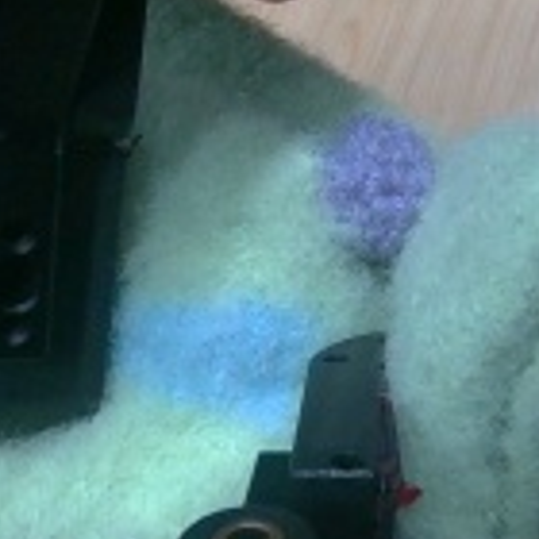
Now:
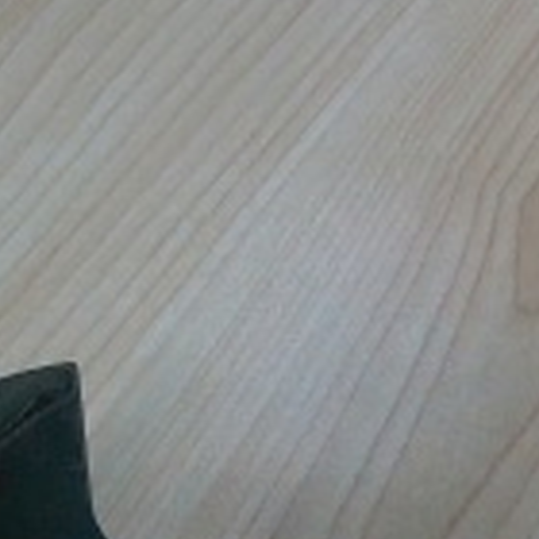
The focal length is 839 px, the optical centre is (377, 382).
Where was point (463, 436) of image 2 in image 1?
out of view
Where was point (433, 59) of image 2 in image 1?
out of view
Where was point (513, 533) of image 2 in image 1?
out of view
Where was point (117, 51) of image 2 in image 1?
out of view
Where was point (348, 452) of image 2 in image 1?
out of view
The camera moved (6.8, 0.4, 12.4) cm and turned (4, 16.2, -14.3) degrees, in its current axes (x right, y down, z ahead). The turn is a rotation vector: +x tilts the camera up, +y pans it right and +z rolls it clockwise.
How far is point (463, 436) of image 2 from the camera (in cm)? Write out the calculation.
Match in image 1: out of view, so can't triangulate
Depth by eye: about 12.6 cm
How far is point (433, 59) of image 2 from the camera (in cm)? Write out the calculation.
Match in image 1: out of view, so can't triangulate
Depth by eye: about 17.1 cm
